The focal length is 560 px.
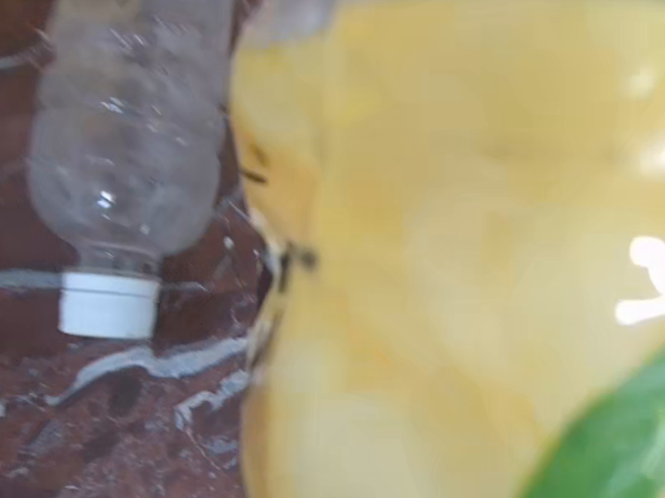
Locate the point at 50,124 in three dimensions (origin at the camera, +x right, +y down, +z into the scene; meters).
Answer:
(-0.095, -0.040, 0.225)

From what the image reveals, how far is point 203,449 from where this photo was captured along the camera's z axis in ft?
0.834

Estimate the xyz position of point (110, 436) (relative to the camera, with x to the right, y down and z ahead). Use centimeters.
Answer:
(-9.1, 7.6, 26.1)

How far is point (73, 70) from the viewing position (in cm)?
22.5

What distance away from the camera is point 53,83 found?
229 millimetres

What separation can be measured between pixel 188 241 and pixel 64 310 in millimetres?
48

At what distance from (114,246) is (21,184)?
86 mm

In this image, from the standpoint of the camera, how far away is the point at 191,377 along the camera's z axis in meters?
0.260

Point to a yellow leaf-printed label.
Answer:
(519, 316)

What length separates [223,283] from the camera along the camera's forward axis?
26.4cm

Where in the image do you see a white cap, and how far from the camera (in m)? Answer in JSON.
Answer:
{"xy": [108, 306], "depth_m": 0.225}

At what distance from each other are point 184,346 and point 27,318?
6.8 cm

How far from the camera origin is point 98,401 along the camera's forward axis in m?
0.264

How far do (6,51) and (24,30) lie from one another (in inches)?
0.48

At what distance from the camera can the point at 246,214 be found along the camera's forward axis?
0.268 metres

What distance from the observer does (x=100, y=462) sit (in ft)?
0.854
